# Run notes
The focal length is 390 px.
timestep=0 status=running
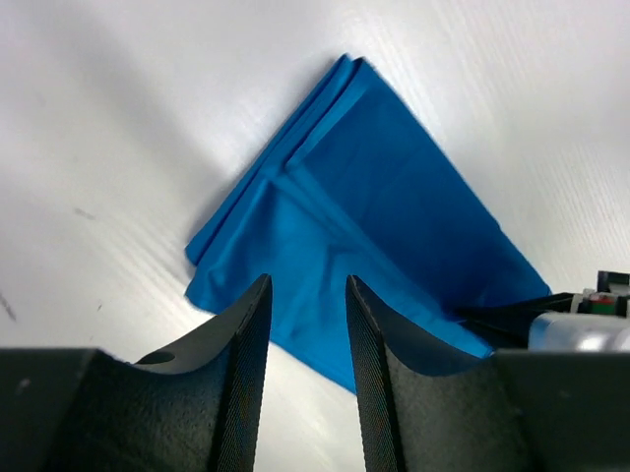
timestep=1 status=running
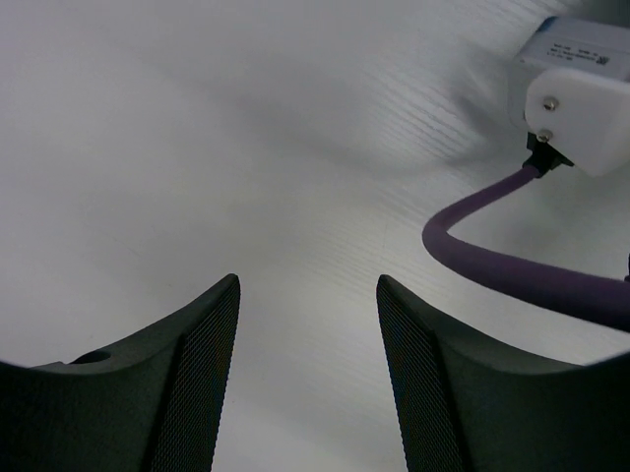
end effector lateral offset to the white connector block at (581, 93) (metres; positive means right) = 0.099
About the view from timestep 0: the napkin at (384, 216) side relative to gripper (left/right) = right
